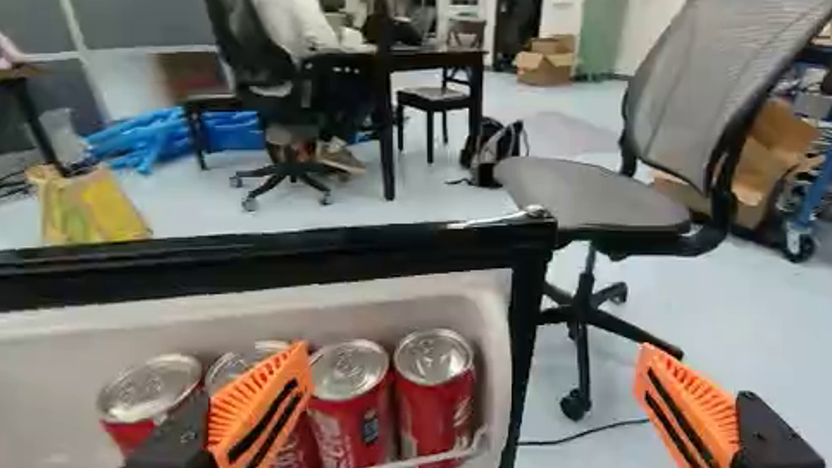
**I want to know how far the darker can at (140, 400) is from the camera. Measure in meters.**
That's 0.239 meters.

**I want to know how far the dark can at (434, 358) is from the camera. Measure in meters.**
That's 0.275 meters.

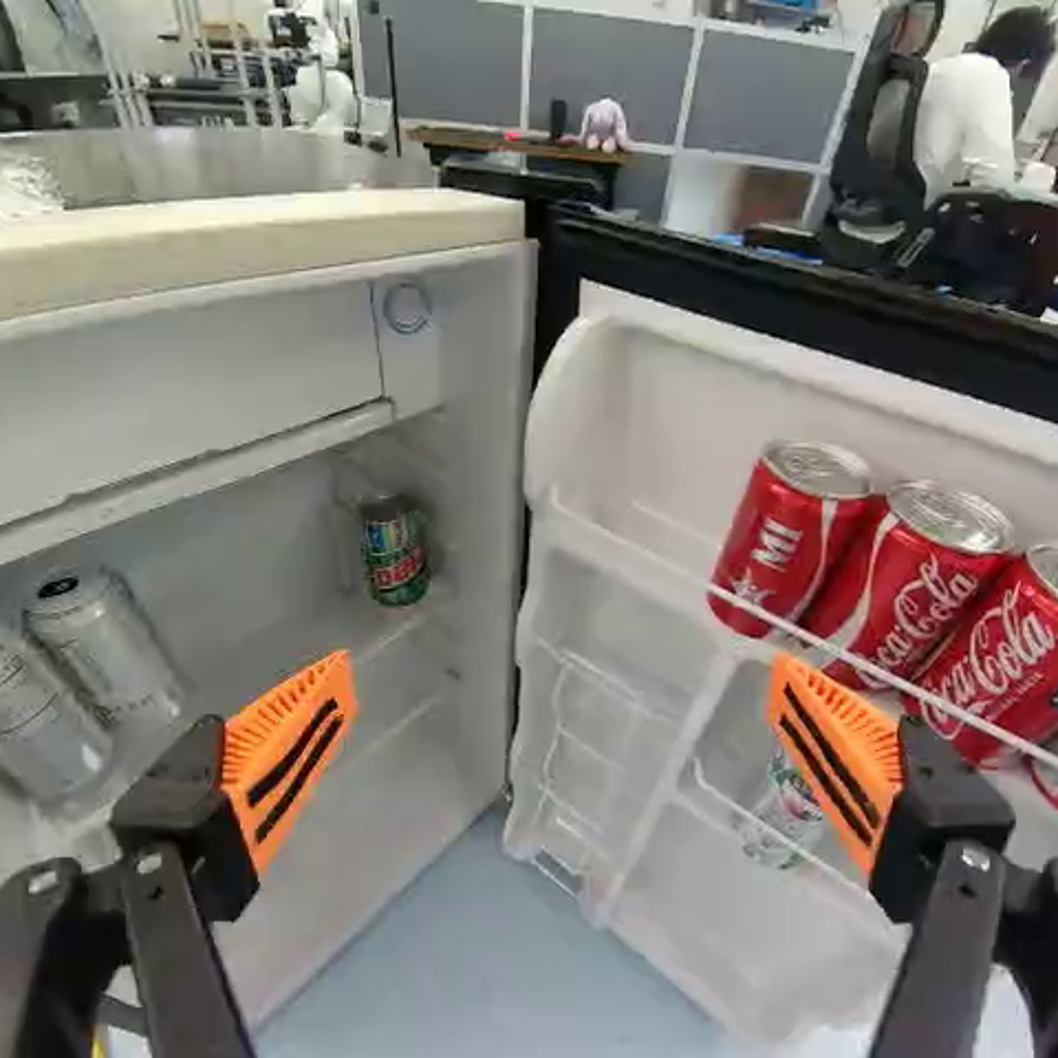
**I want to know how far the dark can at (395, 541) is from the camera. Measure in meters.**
That's 0.517 meters.

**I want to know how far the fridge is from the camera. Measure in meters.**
That's 0.291 meters.

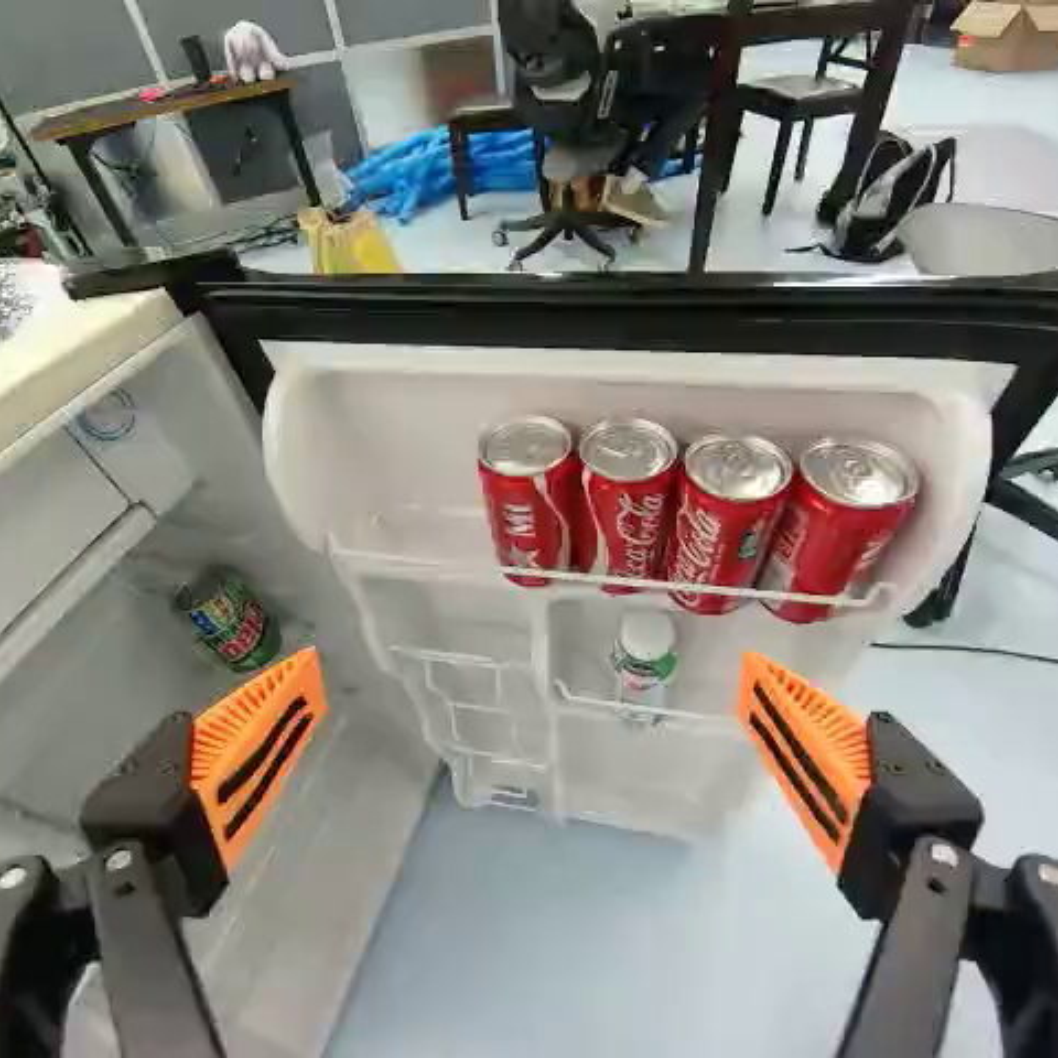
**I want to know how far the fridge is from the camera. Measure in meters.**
That's 0.321 meters.

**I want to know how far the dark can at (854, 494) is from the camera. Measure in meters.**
That's 0.253 meters.

